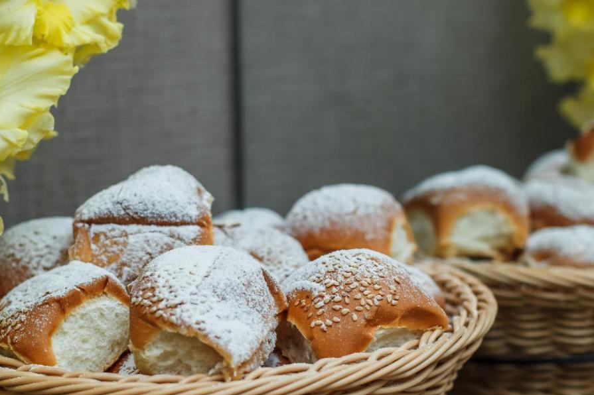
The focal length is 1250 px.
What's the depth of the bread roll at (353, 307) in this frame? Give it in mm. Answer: Roughly 706 mm.
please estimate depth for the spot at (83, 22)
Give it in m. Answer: 0.722 m from the camera.
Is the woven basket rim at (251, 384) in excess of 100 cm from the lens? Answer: No.
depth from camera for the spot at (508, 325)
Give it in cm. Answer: Close to 88.6 cm.
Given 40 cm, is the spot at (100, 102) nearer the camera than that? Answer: No.
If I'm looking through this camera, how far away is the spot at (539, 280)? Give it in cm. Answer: Approximately 84.1 cm.
